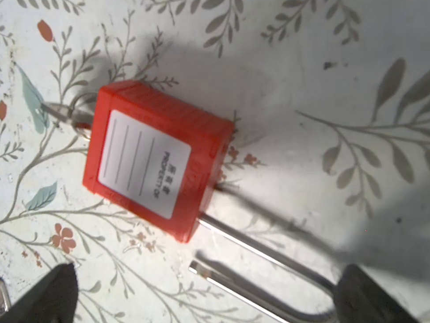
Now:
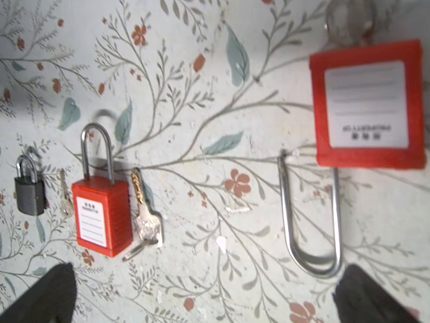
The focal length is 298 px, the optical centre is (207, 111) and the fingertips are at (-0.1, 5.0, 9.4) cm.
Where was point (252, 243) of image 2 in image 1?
[89, 300]
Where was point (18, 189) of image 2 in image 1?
out of view
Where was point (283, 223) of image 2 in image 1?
[110, 276]
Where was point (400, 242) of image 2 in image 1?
[210, 285]
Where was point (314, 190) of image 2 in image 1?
[129, 238]
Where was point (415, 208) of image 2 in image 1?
[215, 249]
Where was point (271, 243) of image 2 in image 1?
[105, 298]
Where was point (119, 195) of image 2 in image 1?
out of view
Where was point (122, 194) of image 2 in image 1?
out of view
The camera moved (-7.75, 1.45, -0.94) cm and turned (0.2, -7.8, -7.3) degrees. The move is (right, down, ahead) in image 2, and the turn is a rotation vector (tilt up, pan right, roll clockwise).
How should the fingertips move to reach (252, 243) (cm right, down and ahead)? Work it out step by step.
Match in image 1: (89, 300)
Lens distortion: small
Corrected for the turn = (89, 300) rotated by (-0.2, 7.8, 7.3) degrees = (112, 279)
Parallax in x = 112 - 252 = -140 px
Pixels from centre = 112 - 207 = -95 px
Depth = (focal length * move right - pixels from centre * move ahead) / parallax = (298 * (-7.75) - (-95) * (-0.94)) / (-140) = (-2309.5 - 89.3) / (-140) = -2398.8 / (-140) = 17.1 cm
Right of the camera ≈ 2.6 cm
Down from the camera ≈ 7.1 cm
Offset = (right, down, depth) - fingertips = (2.6, 7.1, 17.1) - (-0.1, 5.0, 9.4) = (2.7, 2.1, 7.7) cm
Between the fingers? no
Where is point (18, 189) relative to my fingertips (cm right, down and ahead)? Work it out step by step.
Match in image 1: out of view, so can't triangulate
Estimated depth ≈ 27.0 cm
Right of the camera ≈ -17.2 cm
Down from the camera ≈ 6.6 cm
Offset = (right, down, depth) - fingertips = (-17.2, 6.6, 27.0) - (-0.1, 5.0, 9.4) = (-17.1, 1.6, 17.6) cm
Between the fingers? no
